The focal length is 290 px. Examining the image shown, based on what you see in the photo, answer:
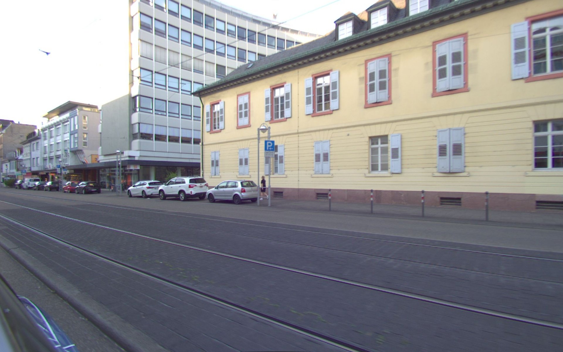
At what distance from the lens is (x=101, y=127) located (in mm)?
40780

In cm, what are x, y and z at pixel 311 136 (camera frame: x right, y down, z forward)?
(222, -240, 1865)

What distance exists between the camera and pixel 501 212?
1183 centimetres

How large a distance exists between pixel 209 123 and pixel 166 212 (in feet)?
45.0

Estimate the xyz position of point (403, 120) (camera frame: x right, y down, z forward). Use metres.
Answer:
(6.50, -2.74, 15.11)

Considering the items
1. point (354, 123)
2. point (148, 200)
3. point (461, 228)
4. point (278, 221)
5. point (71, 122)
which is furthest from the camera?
point (71, 122)

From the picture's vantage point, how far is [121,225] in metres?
9.12

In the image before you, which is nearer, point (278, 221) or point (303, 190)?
point (278, 221)

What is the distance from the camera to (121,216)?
11.8m

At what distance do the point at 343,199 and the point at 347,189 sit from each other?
625 mm

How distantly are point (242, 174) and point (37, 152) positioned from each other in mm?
63735

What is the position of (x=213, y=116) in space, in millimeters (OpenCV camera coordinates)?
(-5551, -4915, 25439)

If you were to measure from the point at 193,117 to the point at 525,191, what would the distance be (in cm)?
3629

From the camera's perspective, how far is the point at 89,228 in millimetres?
8548

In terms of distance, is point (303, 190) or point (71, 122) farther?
point (71, 122)

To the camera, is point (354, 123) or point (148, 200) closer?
point (354, 123)

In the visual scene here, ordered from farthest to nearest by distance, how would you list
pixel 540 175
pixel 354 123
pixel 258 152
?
1. pixel 258 152
2. pixel 354 123
3. pixel 540 175

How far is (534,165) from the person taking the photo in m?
11.9

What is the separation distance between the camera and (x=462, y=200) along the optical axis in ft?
44.5

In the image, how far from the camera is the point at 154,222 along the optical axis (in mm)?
9635

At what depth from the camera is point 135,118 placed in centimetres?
3490

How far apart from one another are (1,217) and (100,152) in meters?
33.6

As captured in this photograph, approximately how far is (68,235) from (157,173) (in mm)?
37653
